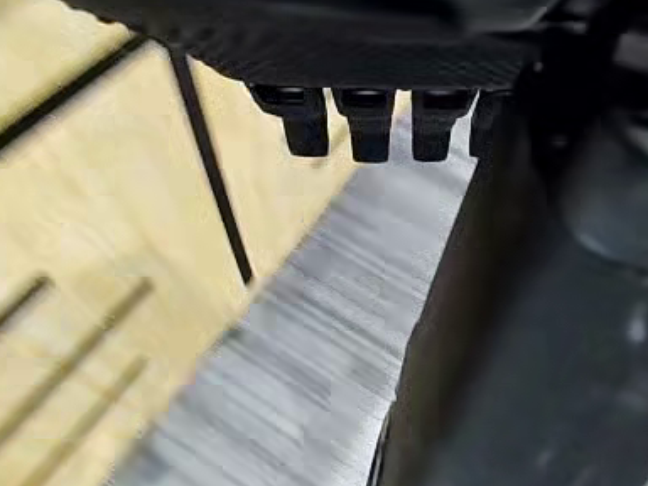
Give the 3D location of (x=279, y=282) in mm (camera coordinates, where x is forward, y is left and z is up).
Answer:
(705, 56, -52)

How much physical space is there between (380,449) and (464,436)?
3.3cm

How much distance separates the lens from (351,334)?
2.208 feet

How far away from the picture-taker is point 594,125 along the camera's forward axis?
0.041 m

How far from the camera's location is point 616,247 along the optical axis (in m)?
0.042

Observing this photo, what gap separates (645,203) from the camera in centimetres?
4.0

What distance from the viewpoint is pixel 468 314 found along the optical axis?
56 millimetres

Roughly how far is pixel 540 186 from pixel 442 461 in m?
0.039

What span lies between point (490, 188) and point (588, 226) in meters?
0.012

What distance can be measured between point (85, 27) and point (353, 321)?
514mm

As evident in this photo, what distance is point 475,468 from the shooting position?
63 millimetres

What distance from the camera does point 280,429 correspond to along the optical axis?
624mm

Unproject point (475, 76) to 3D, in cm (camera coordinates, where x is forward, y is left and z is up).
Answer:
(7.4, -2.3, 2.5)

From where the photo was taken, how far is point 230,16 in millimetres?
60

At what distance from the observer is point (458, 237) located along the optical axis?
0.200 feet

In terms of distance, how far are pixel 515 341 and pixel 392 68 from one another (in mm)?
45

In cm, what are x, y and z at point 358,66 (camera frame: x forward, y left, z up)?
(7.6, -0.5, 2.7)
